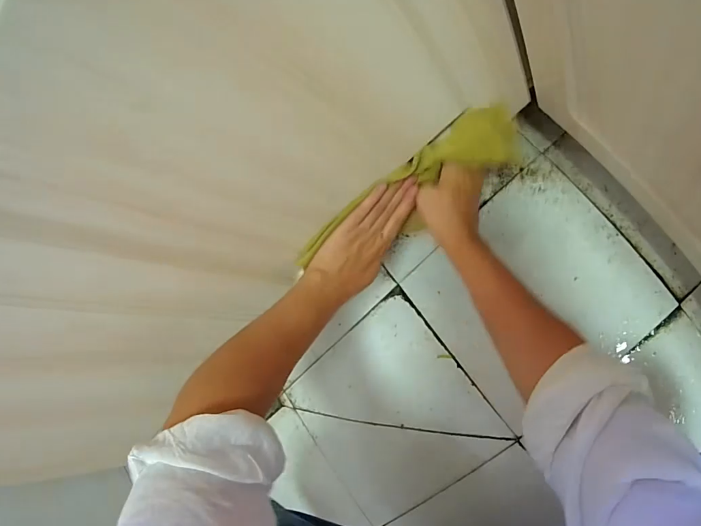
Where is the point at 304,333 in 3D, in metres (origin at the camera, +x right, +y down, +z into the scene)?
(-0.043, 0.065, 0.383)

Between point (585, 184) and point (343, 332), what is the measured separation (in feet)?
1.481

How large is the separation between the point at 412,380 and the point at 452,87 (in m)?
0.427

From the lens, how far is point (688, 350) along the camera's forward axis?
417 millimetres

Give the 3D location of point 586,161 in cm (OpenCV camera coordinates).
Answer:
(33.7, -15.5, 52.8)

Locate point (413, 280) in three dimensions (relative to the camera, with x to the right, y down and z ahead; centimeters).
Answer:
(9.7, 2.7, 64.0)

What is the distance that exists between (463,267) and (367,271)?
10.6cm

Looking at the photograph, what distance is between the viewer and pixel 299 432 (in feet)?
2.341

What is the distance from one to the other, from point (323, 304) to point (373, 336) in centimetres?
27.9

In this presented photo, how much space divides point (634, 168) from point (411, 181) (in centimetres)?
24.0

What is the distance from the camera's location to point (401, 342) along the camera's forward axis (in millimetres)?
638

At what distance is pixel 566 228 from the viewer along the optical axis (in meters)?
0.535

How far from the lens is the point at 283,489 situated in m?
0.717

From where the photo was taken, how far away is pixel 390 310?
0.653m

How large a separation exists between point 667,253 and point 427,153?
0.362 metres

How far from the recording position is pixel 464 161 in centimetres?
42.6

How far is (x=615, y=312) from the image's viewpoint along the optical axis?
0.486m

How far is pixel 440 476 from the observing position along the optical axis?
57.1 cm
